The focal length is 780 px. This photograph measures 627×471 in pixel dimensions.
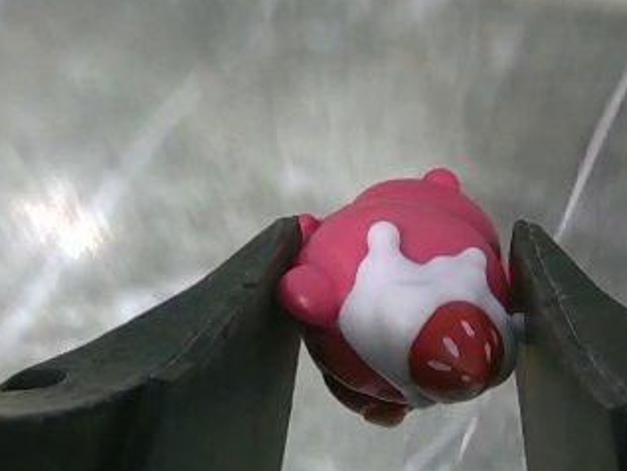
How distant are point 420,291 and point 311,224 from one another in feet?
0.116

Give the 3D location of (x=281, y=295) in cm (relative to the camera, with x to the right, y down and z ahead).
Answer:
(-0.5, 0.9, 12.5)

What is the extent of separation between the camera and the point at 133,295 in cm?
25.9

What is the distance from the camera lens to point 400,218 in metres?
0.129

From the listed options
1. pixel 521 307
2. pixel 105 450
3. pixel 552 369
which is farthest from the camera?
pixel 521 307

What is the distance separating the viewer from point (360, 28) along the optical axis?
23.2 cm

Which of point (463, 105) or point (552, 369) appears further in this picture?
point (463, 105)

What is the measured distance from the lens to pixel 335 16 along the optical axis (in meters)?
0.233

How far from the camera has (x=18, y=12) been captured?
250 mm

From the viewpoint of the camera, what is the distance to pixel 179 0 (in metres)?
0.240

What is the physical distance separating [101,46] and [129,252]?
6.5cm

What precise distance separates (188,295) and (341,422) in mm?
155

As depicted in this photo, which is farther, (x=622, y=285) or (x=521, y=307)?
(x=622, y=285)

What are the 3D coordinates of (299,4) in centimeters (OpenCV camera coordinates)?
(-0.4, -7.0, 23.4)

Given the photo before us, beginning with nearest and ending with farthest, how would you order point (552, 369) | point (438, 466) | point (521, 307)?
point (552, 369)
point (521, 307)
point (438, 466)

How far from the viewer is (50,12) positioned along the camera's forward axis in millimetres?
248

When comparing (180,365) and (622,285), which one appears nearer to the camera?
(180,365)

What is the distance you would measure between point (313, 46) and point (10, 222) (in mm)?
111

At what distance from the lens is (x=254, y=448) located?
11.4 centimetres

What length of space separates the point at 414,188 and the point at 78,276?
0.148 m

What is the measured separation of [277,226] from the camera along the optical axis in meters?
0.140

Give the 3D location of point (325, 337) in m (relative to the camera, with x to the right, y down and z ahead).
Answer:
(0.002, 0.016, 0.127)
